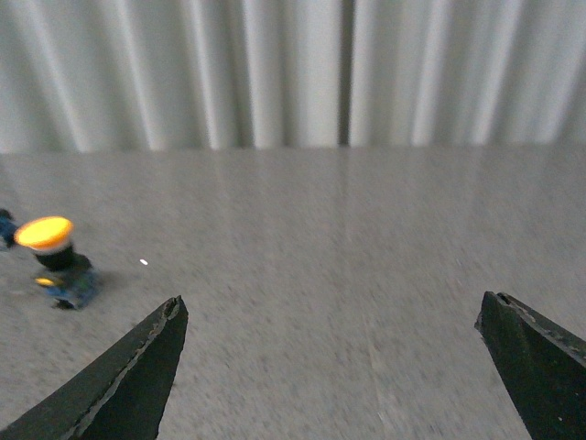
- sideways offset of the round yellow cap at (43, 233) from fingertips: Left 20.9 cm
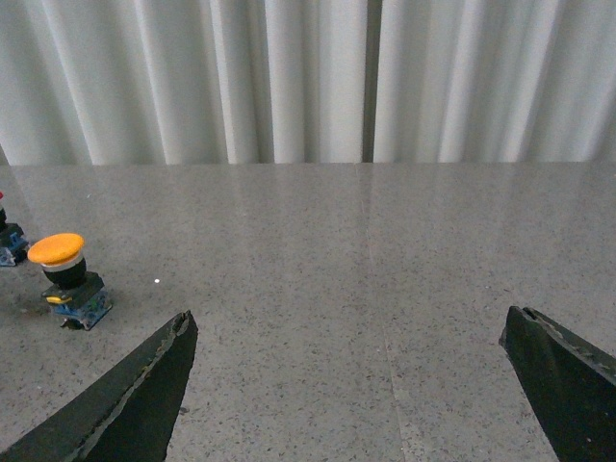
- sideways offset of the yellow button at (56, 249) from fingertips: Left 20.5 cm
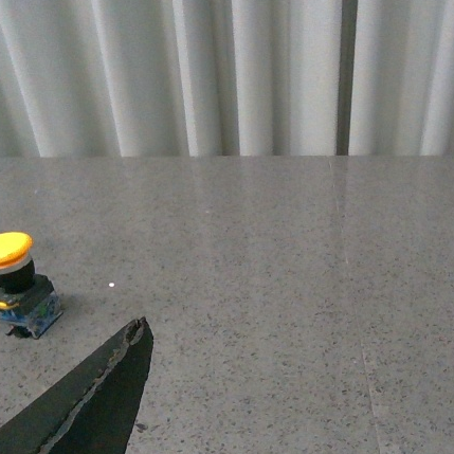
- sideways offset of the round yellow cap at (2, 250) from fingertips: Left 20.1 cm
